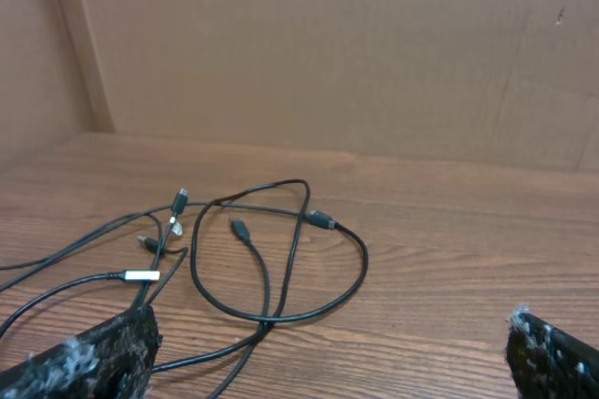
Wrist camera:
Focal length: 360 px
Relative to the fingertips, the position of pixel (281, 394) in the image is lower.
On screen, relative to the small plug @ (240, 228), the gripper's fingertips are lower.
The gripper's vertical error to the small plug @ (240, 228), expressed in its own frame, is 0.133 meters down.
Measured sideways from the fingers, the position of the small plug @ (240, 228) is 0.109 meters left.
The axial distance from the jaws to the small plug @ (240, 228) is 0.275 meters.
